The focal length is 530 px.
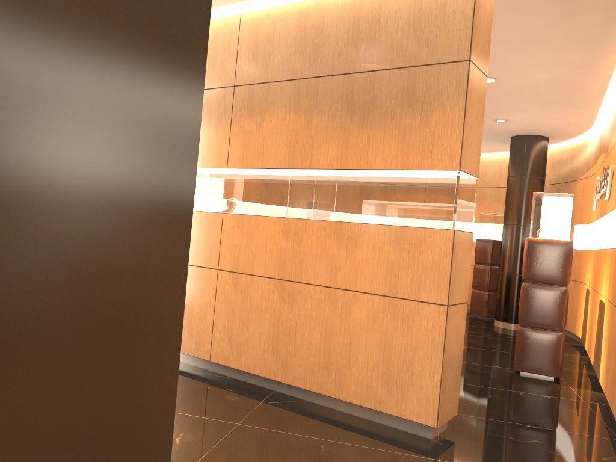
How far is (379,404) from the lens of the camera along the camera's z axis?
385 cm

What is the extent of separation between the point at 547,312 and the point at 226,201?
3.60 m

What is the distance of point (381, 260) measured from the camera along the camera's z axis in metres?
3.90

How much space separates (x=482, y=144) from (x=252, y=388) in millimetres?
7514

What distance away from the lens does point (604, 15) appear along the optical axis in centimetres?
433

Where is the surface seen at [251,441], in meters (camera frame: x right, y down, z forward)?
(-0.36, 1.33, 3.37)

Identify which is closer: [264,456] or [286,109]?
[264,456]

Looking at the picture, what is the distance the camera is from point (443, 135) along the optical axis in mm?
3681

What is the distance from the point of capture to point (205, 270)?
16.1 feet

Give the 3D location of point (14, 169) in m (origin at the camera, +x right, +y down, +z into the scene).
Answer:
(-0.32, -0.07, 0.59)

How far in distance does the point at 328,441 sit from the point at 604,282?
3853 mm

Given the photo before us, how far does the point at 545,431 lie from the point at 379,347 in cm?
145

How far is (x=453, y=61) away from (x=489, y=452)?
2.64 meters

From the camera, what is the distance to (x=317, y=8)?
4.34 meters

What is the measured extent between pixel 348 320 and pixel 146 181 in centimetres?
342

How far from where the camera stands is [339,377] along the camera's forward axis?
4.05 meters

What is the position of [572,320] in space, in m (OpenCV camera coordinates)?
(4.27, 1.44, 8.59)

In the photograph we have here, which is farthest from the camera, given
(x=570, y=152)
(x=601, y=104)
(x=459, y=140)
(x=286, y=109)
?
(x=570, y=152)

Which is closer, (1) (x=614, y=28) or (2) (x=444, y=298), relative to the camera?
(2) (x=444, y=298)

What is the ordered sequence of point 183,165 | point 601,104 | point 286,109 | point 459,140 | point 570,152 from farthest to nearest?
point 570,152 → point 601,104 → point 286,109 → point 459,140 → point 183,165

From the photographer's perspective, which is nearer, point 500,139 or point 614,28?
point 614,28

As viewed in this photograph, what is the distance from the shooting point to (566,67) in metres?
5.60

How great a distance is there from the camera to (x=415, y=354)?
12.2 ft
